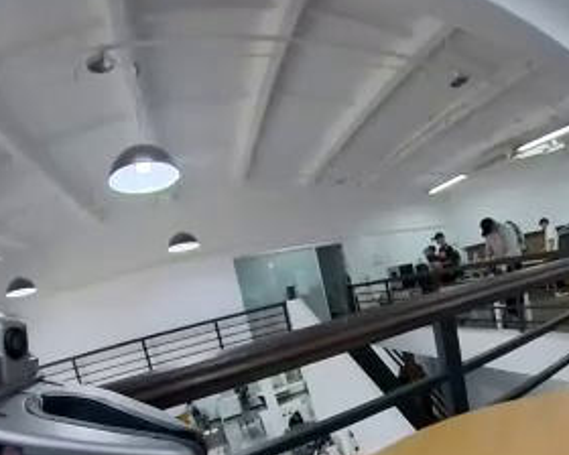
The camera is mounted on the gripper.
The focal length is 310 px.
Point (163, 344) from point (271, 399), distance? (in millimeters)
2440

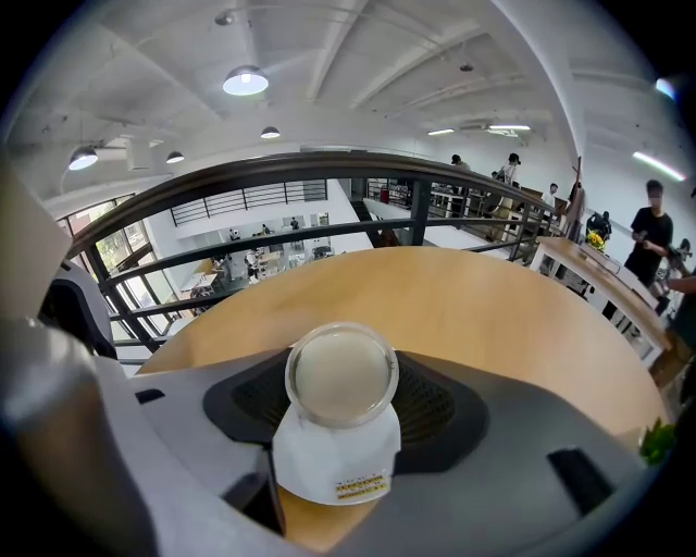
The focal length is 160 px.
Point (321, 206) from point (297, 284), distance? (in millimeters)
5770

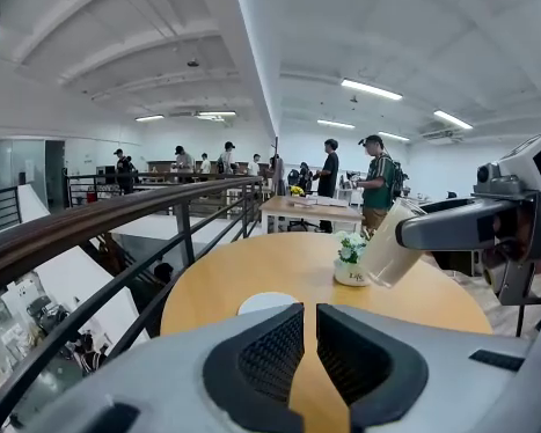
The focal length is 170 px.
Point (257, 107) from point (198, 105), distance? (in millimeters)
4192

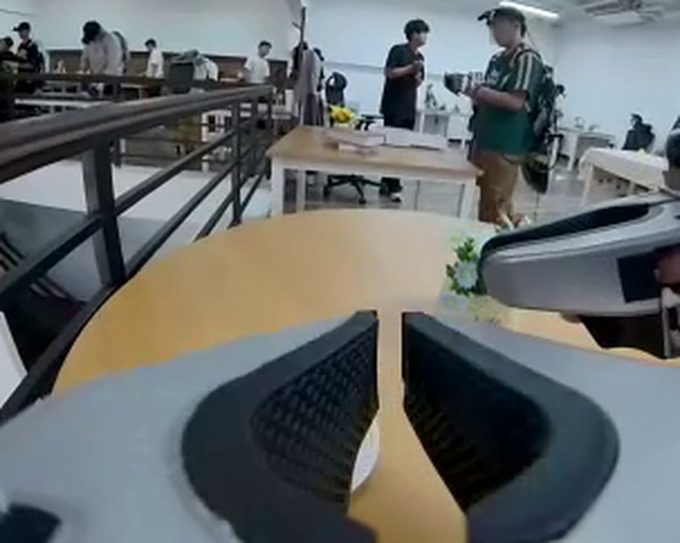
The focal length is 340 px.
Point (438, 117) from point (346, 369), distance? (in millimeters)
6212

